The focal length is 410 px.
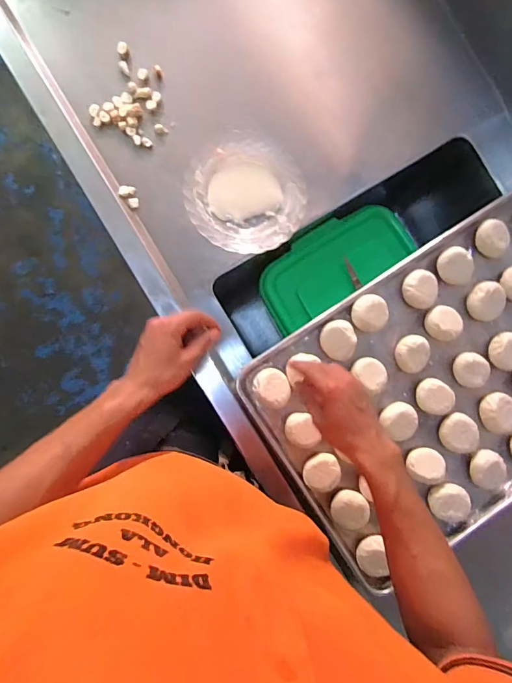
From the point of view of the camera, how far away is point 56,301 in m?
1.524

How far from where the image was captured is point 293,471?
0.624 meters

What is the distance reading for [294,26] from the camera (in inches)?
28.11

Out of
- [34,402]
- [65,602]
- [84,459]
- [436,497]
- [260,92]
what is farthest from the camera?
[34,402]

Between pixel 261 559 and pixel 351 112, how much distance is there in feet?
2.297

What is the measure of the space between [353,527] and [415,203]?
28.98 inches

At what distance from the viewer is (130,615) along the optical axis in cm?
20.2

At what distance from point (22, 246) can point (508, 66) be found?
153.7cm

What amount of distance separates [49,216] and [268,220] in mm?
1184

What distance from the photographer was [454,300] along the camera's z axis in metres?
0.680

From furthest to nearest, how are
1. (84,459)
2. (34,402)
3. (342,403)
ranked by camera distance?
(34,402), (342,403), (84,459)

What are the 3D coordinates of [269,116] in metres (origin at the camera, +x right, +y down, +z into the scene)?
(0.024, -0.388, 0.712)

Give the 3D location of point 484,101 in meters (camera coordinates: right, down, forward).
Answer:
(0.379, -0.397, 0.685)

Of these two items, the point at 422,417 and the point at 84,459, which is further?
the point at 422,417

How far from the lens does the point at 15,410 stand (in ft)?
4.672

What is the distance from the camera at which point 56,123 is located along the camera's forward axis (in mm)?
642

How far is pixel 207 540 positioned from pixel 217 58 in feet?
2.461

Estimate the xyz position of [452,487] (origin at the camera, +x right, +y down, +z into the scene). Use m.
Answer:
(0.309, 0.229, 0.648)

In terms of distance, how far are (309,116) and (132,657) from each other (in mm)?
764

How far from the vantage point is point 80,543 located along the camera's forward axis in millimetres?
238

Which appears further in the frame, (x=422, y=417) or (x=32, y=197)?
(x=32, y=197)

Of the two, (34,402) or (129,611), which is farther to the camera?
(34,402)

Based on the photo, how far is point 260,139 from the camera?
65.0 cm
